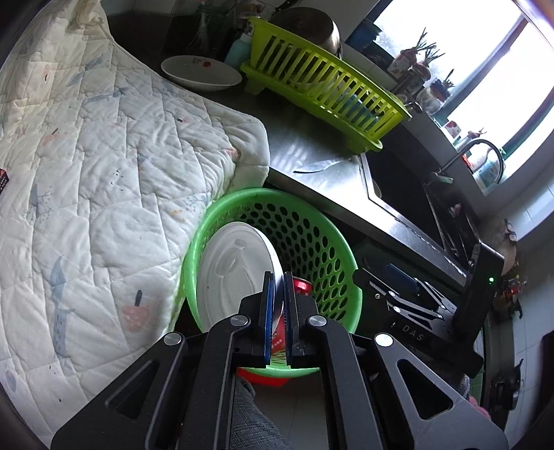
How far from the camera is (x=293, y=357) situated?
0.066m

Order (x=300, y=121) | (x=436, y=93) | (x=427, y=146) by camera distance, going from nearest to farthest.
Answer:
(x=300, y=121) < (x=436, y=93) < (x=427, y=146)

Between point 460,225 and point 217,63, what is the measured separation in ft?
3.984

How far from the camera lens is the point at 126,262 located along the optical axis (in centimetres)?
15.4

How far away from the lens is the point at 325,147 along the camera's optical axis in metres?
0.441

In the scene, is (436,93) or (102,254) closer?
(102,254)

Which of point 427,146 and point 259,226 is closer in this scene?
point 259,226

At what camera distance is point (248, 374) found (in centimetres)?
38.5

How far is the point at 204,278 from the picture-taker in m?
0.163

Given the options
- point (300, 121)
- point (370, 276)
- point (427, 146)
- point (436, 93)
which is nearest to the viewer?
point (370, 276)

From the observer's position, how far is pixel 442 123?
2.107 feet

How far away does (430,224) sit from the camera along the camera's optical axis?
615 millimetres

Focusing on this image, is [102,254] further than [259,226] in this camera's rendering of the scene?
No

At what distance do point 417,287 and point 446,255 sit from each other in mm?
491

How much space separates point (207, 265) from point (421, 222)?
0.742 metres

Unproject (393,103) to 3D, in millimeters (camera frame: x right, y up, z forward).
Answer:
(255, 265, 365)

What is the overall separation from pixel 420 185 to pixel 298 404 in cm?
102.3

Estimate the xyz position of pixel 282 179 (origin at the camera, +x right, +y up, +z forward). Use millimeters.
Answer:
(9, 71, 334)

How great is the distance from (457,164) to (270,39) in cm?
86.4

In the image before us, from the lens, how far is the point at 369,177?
1.561 feet

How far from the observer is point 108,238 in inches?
6.01

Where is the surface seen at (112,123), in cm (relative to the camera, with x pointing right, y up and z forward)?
(-22.9, 14.0, 20.7)

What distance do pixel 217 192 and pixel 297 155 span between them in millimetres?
174
